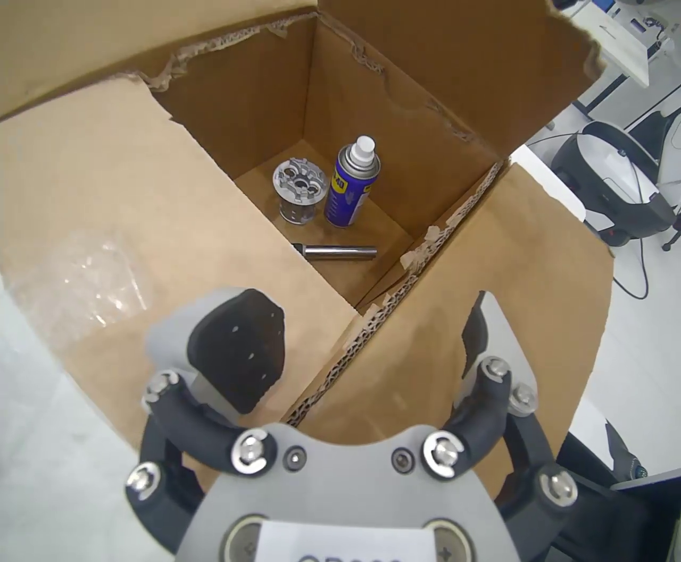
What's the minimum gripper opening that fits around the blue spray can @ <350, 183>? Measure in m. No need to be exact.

0.04 metres

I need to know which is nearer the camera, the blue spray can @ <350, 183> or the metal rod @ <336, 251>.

the blue spray can

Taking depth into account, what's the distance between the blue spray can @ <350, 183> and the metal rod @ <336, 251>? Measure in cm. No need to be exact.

8 centimetres

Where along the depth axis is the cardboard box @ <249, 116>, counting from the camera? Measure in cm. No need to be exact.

27 centimetres

